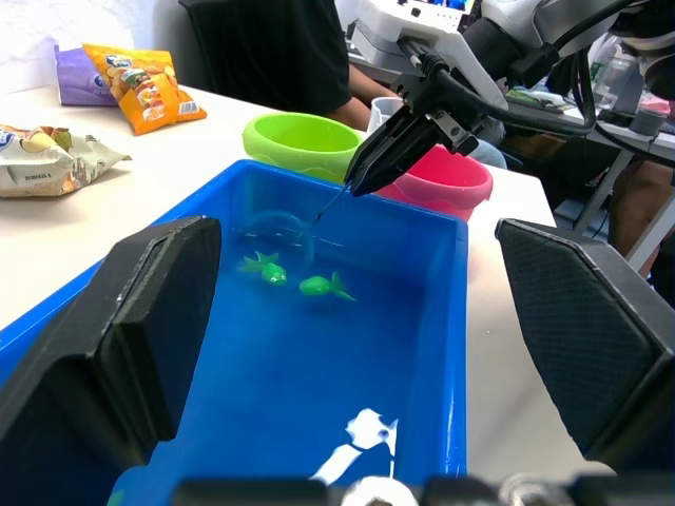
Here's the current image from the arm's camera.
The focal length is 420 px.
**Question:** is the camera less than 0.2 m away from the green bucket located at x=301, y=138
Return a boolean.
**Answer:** false

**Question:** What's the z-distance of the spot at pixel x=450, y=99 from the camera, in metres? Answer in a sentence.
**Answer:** The spot at pixel x=450, y=99 sits about 0.247 m away.

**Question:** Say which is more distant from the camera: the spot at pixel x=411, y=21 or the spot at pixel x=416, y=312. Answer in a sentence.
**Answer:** The farther one is the spot at pixel x=416, y=312.

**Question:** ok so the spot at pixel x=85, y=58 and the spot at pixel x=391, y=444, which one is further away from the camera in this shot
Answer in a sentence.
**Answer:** The spot at pixel x=85, y=58, it's more distant.

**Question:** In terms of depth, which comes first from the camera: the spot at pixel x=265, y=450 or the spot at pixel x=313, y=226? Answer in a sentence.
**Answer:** The spot at pixel x=265, y=450 sits closer.

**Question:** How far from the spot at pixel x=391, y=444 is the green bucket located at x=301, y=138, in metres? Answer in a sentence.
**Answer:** They're about 0.326 m apart.

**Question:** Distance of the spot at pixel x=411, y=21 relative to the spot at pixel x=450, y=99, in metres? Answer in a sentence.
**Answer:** I'd say 0.049 m.

